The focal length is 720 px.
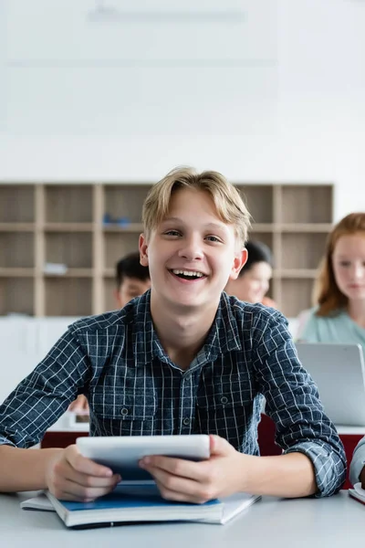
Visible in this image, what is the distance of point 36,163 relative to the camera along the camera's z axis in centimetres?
624

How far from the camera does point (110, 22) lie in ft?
18.5

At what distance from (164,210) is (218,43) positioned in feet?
15.1

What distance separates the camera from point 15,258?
6.30 meters

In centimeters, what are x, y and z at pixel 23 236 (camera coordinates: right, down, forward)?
(-140, -33, 631)

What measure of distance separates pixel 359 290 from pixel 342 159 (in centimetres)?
370

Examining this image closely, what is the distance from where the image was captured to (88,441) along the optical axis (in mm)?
937

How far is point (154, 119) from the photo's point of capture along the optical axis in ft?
20.0

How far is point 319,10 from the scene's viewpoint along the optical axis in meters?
6.12

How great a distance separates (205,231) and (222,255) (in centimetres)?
6

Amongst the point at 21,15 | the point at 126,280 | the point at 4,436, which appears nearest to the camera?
the point at 4,436

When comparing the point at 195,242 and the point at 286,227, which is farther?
the point at 286,227

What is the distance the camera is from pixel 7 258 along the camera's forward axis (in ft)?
20.7

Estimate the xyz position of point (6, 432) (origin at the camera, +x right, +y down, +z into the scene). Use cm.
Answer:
(-32, 28, 129)

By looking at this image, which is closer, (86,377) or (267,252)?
(86,377)

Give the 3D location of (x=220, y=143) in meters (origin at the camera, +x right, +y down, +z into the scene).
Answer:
(0.33, -1.13, 6.23)

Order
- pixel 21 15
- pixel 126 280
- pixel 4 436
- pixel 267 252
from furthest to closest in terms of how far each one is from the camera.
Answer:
pixel 21 15, pixel 267 252, pixel 126 280, pixel 4 436

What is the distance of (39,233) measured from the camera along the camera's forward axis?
6.20 metres

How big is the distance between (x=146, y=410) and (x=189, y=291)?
0.25 meters

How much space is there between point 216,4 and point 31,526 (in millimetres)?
5217

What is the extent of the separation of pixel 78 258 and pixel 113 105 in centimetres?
135

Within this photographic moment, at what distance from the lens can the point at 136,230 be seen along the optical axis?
621 cm

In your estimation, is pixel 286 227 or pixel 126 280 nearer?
pixel 126 280
